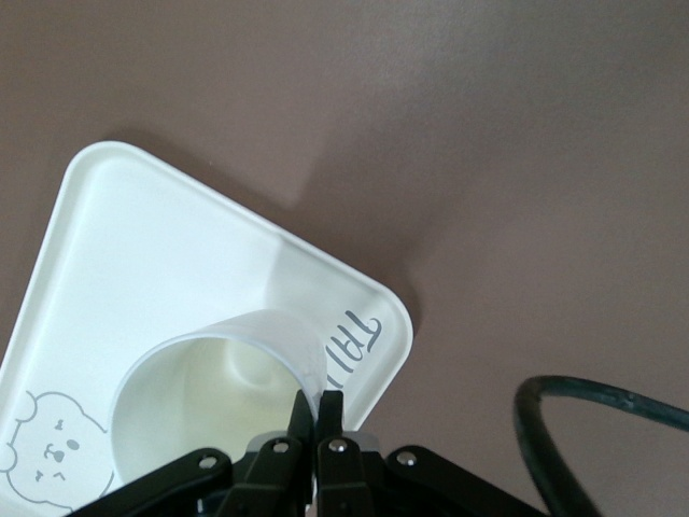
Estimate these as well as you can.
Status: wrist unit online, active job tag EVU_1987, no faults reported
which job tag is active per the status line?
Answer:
EVU_1987
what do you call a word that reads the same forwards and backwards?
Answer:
a palindrome
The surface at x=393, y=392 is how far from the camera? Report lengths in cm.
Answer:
26.3 centimeters, roughly.
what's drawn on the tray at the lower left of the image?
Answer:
a grey cartoon animal face
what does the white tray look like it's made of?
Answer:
It looks like smooth, hard plastic.
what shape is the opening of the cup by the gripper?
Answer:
The cup's opening is round.
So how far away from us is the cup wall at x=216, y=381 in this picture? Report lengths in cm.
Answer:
The depth is 20.1 centimeters.
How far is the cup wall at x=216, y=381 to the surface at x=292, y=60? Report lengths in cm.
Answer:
About 16.9 centimeters.
